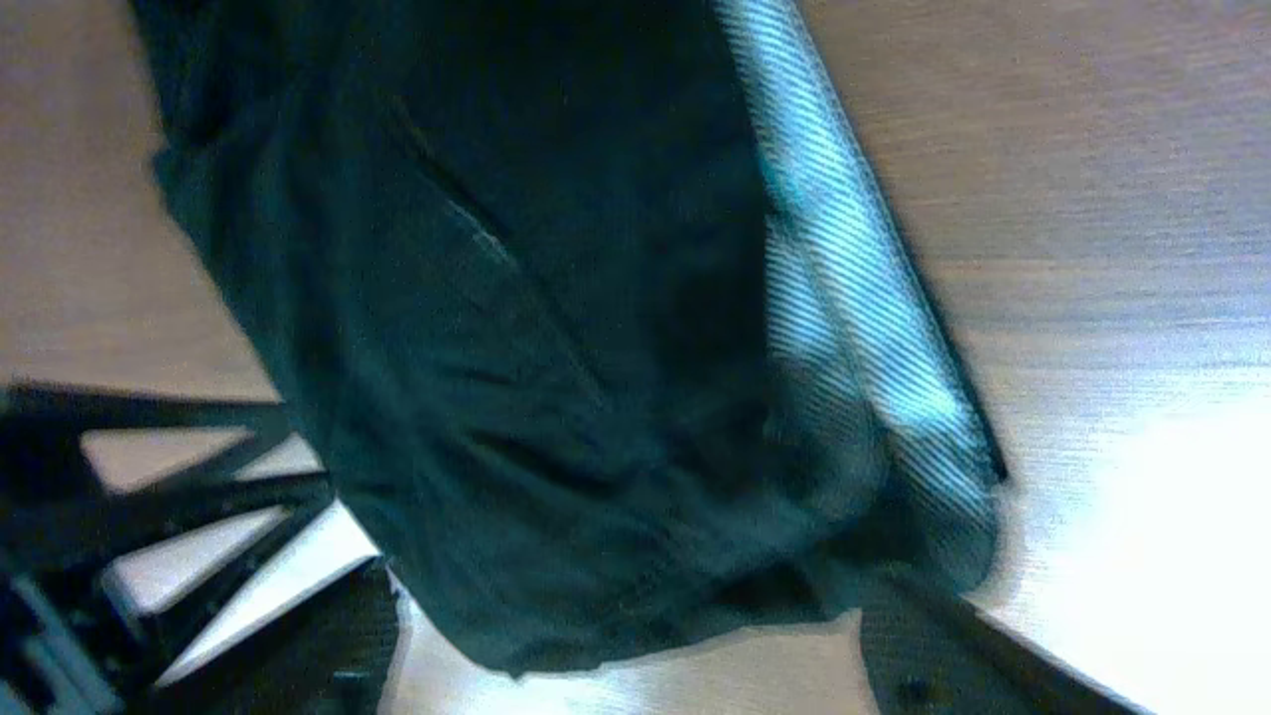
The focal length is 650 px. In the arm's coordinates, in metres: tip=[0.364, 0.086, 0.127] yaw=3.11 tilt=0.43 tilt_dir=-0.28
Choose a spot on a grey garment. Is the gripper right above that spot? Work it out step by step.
Grey garment: pixel (866, 364)
Where the gripper would land: (794, 352)
Gap right in the image: about 0.021 m
Gap up in the image: about 0.001 m
Image right, in the arm's axes = (cos(yaw), sin(yaw)) = (cos(3.11), sin(3.11)) = (-1.000, 0.032)
Image up, in the arm's axes = (-sin(yaw), cos(yaw)) = (-0.032, -1.000)
Move = gap right * image right + gap up * image up = 0.021 * (-1.000, 0.032) + 0.001 * (-0.032, -1.000) = (-0.021, 0.000) m
Goal = tip + move = (0.364, 0.086) + (-0.021, 0.000) = (0.343, 0.086) m
Length of the move = sqrt((-0.021)^2 + 0.000^2) = 0.021 m
Lined up (within 0.02 m)? 0.021 >= 0.02, so no
